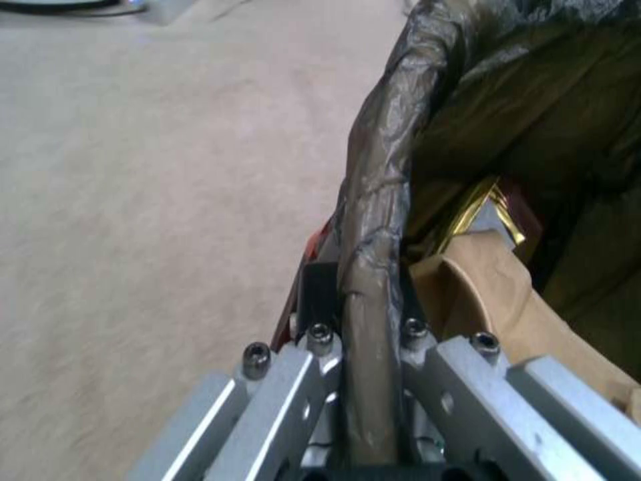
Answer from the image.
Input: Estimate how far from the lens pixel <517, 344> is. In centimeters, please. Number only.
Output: 16.8
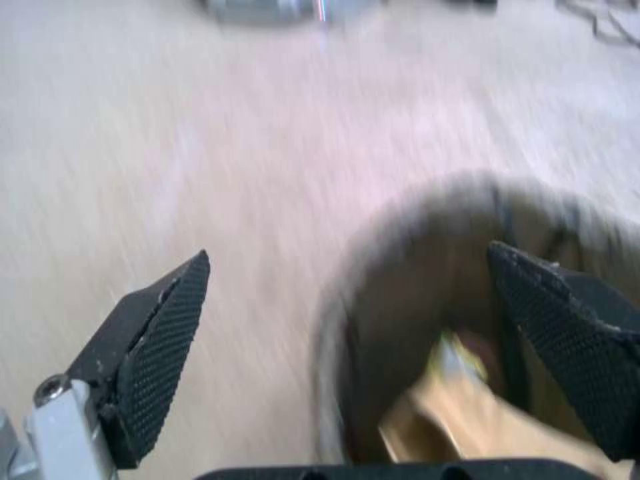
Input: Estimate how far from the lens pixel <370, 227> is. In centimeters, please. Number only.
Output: 50.2
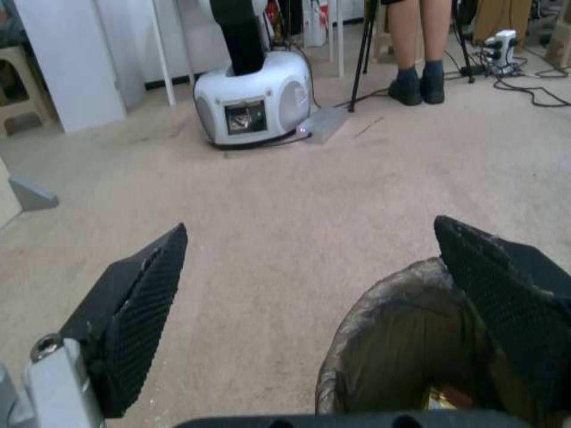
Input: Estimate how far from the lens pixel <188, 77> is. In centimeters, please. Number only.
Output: 187.9
